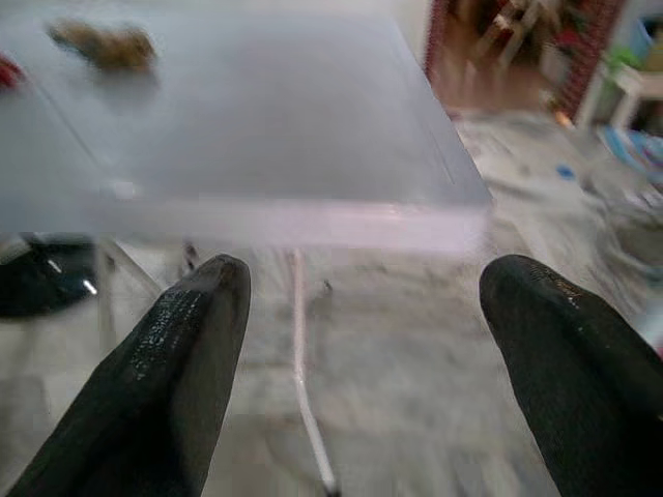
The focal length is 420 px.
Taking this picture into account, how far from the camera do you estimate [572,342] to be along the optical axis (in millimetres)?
68

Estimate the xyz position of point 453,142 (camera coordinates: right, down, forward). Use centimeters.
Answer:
(11.1, -9.2, 38.1)

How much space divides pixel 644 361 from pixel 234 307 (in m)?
0.072

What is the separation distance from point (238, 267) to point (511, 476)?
0.937 meters

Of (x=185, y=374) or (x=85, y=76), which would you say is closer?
(x=185, y=374)

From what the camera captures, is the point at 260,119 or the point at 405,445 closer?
the point at 260,119

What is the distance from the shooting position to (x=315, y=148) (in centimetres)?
36.2

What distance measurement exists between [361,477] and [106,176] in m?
0.749

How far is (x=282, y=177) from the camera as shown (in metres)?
0.322

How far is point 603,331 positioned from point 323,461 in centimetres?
83.1

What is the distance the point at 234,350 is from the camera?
0.293 ft

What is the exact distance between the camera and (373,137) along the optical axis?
0.386m

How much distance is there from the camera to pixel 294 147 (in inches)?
14.31

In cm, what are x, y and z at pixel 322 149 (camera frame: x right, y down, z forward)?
(-0.8, -8.1, 36.3)

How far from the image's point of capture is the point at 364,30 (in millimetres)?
816

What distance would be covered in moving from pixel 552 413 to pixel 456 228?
0.220 metres

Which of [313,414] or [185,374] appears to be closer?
[185,374]

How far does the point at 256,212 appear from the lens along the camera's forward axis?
0.282 metres

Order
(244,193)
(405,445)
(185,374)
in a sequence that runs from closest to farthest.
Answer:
(185,374), (244,193), (405,445)

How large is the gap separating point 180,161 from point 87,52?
28.5cm

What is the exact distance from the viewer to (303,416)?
823 millimetres

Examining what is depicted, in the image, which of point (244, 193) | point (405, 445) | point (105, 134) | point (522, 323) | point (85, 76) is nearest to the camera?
point (522, 323)

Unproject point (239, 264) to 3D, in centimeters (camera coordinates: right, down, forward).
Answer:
(-2.1, 0.5, 9.8)
